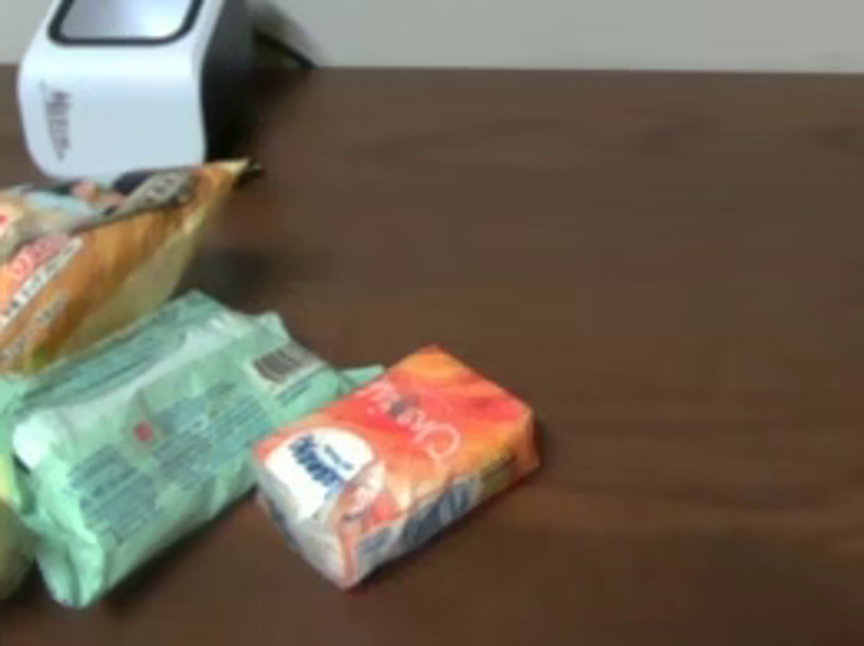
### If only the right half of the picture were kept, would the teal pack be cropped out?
Yes

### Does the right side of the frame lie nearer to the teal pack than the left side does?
No

